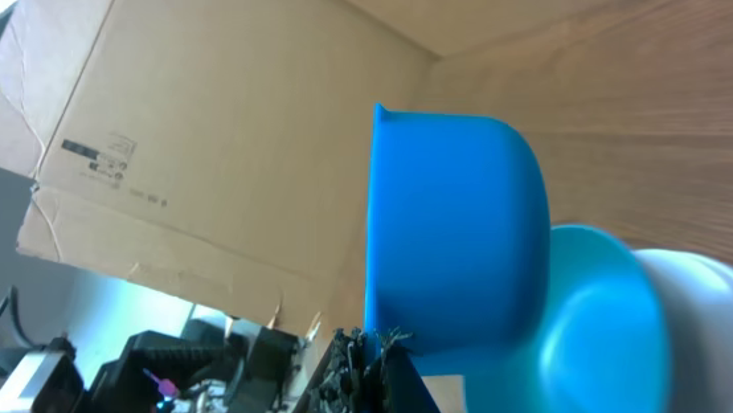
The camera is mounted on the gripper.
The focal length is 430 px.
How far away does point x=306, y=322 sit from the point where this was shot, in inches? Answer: I'd estimate 39.4 inches.
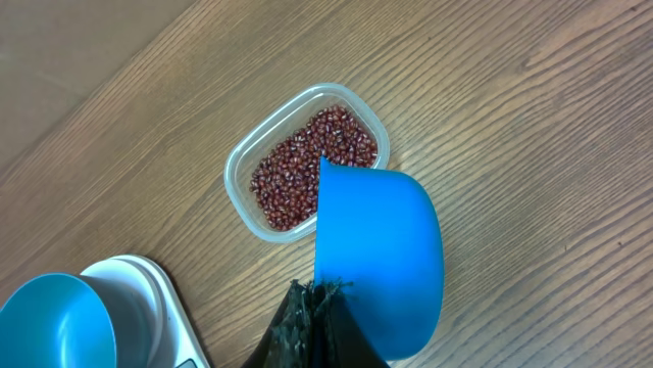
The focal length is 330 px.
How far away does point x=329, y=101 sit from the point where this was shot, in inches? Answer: I'd estimate 13.5 inches.
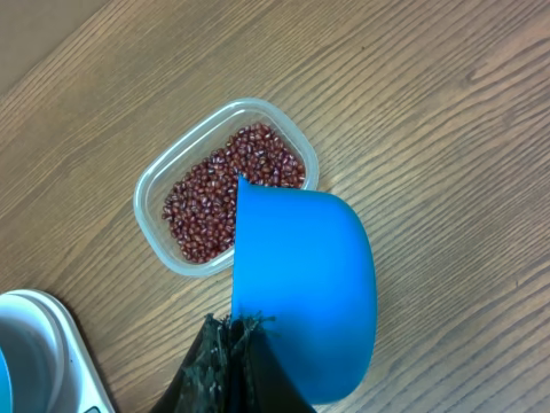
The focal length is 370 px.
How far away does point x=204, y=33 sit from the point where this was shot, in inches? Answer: I'd estimate 16.9 inches.
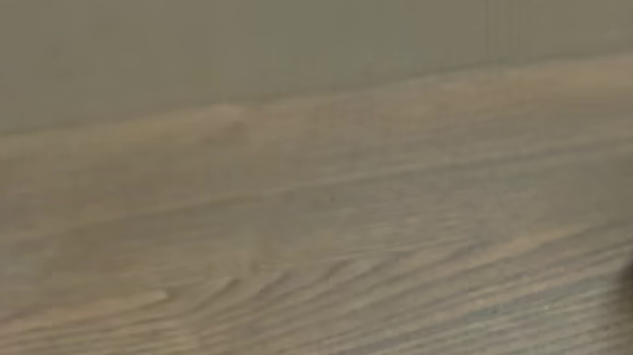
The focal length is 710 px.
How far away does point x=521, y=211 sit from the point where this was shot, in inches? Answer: I'd estimate 16.5 inches.
